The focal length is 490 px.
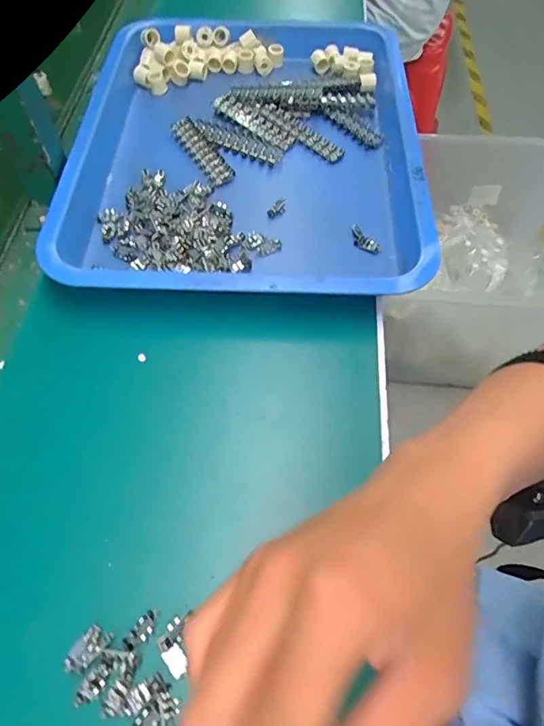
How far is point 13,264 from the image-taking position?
0.454 meters

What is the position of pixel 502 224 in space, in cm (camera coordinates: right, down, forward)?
(59.7, -35.8, 126.4)

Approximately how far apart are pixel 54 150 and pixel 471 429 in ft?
1.421

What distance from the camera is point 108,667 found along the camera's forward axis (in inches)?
11.34

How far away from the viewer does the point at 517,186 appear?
1220mm

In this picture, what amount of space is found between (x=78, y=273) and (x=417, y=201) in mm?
302

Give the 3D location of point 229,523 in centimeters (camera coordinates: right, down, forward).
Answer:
(-4.1, 15.4, 46.8)

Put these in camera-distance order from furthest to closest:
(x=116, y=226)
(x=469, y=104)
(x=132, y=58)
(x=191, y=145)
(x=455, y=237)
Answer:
(x=469, y=104) > (x=455, y=237) > (x=132, y=58) > (x=191, y=145) > (x=116, y=226)

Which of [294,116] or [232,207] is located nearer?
[232,207]

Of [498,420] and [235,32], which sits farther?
[235,32]

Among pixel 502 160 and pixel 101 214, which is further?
pixel 502 160

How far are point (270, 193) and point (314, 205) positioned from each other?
0.148ft

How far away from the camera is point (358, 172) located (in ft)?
1.693

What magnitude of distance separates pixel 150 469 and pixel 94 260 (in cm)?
19.9

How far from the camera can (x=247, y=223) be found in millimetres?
464

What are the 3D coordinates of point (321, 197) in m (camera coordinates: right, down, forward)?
(0.050, -0.168, 0.494)

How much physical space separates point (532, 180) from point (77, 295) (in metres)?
1.166

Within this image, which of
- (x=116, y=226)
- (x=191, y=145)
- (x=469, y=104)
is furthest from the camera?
(x=469, y=104)

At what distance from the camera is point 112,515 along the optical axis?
1.396 feet

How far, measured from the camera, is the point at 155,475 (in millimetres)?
453

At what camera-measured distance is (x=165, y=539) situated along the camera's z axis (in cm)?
44.3

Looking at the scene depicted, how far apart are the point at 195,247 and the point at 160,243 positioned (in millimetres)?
33

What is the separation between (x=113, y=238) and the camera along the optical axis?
1.507ft
